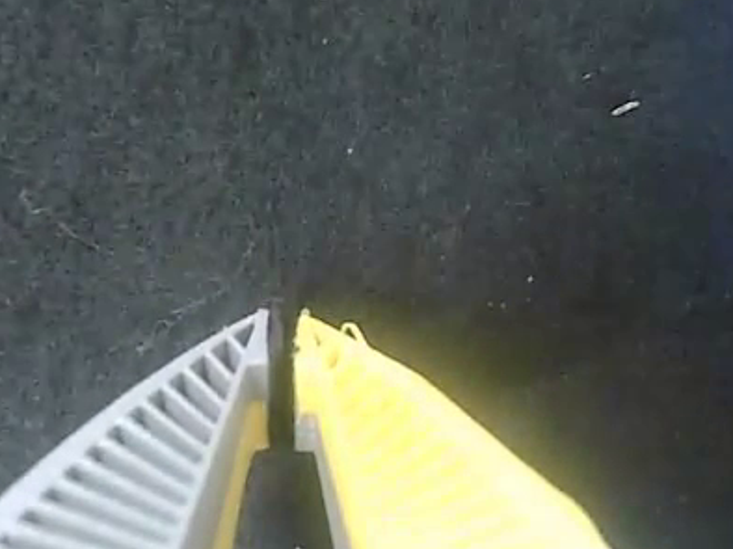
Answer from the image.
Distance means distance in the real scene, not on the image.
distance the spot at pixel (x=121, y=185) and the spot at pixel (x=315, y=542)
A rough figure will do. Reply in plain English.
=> Roughly 67 millimeters.
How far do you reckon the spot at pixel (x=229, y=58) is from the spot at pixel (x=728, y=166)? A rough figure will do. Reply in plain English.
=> Straight line: 84 millimeters.
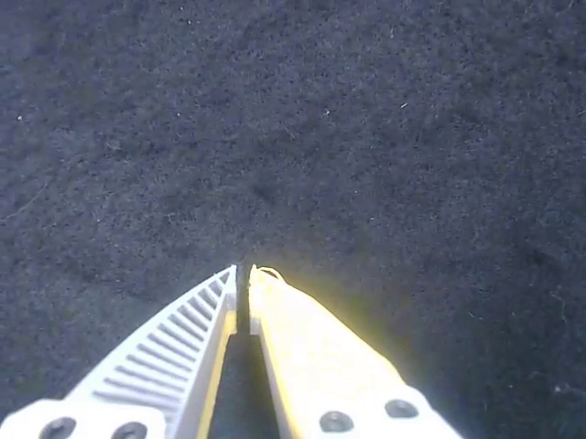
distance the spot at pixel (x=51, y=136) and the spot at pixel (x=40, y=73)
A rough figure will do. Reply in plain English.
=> Roughly 25 millimeters.
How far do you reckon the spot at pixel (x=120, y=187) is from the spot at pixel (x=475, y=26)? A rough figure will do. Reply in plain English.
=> Straight line: 140 millimeters.
